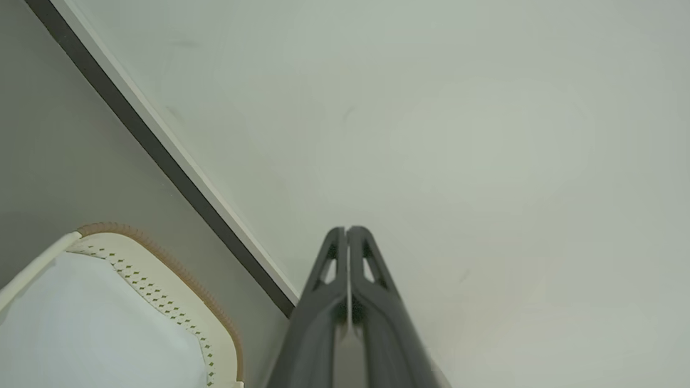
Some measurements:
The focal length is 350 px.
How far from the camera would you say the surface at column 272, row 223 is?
That's 72.3 centimetres.
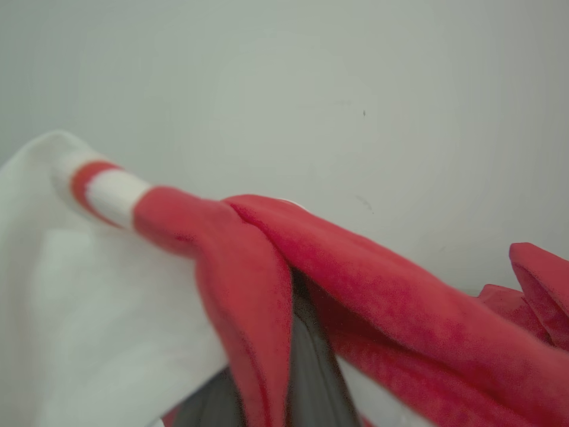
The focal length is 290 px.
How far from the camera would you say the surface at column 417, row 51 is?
That's 46.7 centimetres.
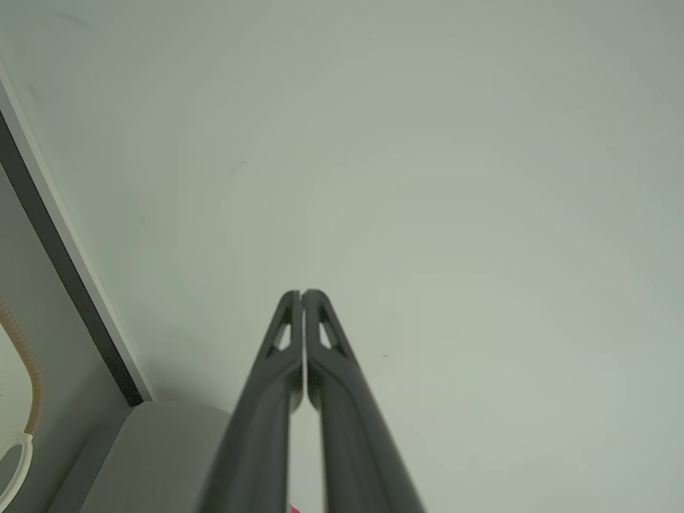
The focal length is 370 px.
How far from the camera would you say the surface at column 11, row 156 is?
That's 50.0 centimetres.
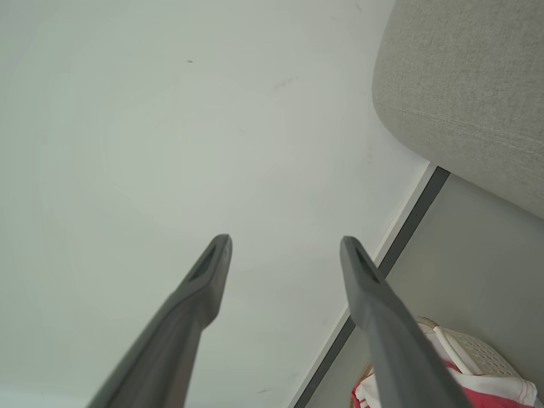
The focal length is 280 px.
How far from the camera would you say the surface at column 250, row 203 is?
That's 62.4 centimetres.
